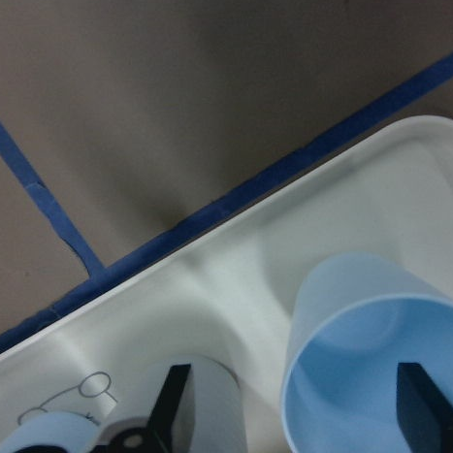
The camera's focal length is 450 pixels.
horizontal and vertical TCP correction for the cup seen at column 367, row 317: right: 1.6 inches, up: 0.1 inches
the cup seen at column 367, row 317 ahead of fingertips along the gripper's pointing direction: 2.5 inches
